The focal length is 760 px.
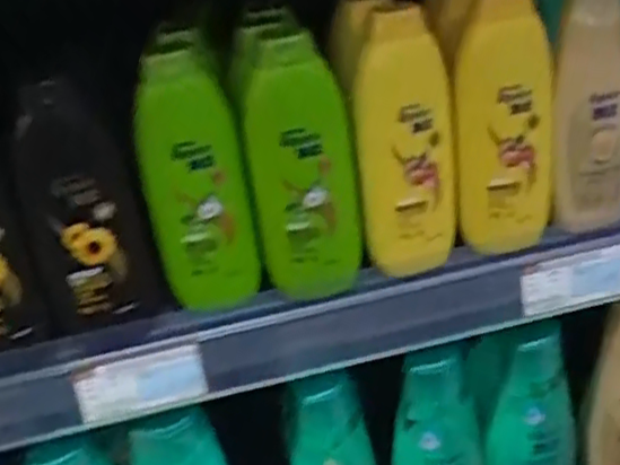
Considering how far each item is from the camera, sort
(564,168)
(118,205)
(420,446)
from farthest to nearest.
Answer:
(420,446), (564,168), (118,205)

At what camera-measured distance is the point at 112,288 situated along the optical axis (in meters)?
0.452

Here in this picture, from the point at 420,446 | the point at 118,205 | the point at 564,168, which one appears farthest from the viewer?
the point at 420,446

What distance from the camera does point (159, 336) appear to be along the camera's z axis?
1.538ft

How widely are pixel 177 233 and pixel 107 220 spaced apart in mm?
41

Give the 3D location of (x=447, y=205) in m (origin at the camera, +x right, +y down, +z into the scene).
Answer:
(0.086, -0.017, 0.478)

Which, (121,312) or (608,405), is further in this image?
(608,405)

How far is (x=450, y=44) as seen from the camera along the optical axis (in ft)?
1.742

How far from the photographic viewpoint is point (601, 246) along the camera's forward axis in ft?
1.690

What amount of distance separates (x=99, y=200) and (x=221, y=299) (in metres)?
0.099

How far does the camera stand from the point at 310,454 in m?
0.568

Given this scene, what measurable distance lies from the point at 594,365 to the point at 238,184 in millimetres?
345

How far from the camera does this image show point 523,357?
57.5 centimetres

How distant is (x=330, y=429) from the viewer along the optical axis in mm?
557

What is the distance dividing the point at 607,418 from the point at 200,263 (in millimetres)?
383

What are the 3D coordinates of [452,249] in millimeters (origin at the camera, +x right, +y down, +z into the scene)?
(92, 11, 496)

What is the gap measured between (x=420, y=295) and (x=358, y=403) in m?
0.139

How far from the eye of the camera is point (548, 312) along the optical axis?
1.706 feet

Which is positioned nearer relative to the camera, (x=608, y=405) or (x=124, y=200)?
(x=124, y=200)

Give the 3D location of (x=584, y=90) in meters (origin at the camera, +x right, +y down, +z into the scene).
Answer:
(0.233, -0.120, 0.653)

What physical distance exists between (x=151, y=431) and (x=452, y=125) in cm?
28.5

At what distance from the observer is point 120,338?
46.4 cm
